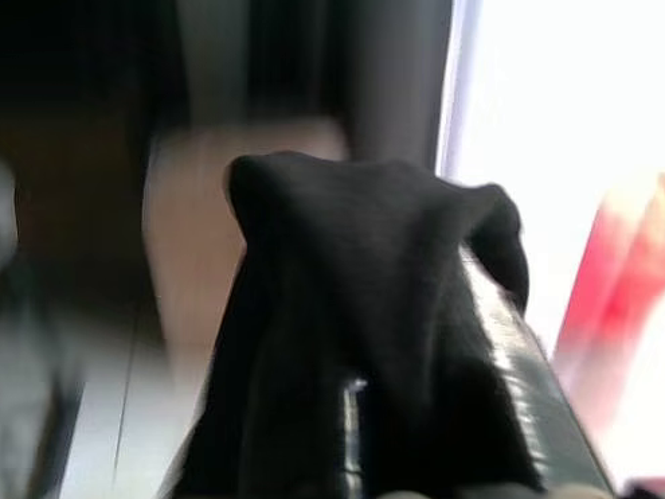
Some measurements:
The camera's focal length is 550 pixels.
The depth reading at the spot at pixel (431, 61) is 35.4 in.
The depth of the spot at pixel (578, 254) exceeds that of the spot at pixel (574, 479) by 28.6 in.
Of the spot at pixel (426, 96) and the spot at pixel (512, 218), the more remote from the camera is the spot at pixel (426, 96).
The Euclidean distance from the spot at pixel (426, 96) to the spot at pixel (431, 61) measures 2.3 in.
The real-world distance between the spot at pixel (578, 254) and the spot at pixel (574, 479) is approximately 31.5 in.
